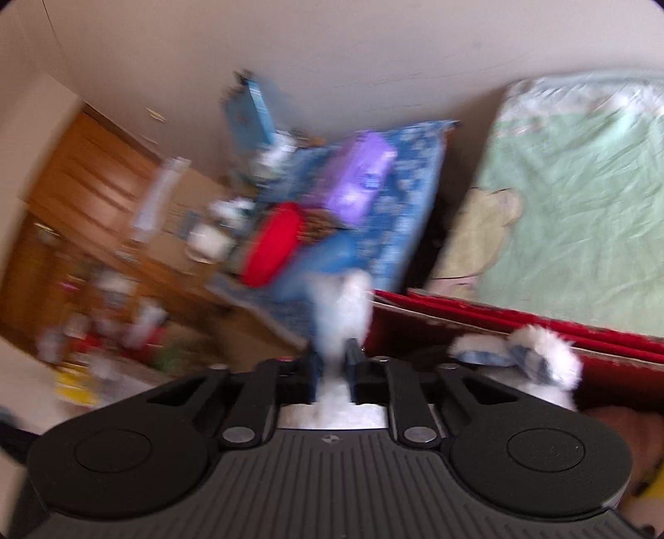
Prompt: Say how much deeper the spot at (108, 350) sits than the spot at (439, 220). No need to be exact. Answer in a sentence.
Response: The spot at (108, 350) is farther by 0.82 meters.

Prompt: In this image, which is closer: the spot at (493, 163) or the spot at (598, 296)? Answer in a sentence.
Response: The nearer one is the spot at (598, 296).

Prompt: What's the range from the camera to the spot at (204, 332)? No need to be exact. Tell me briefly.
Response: Estimated at 2.07 meters.

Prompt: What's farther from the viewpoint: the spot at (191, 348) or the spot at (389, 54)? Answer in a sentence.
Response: The more distant is the spot at (191, 348).

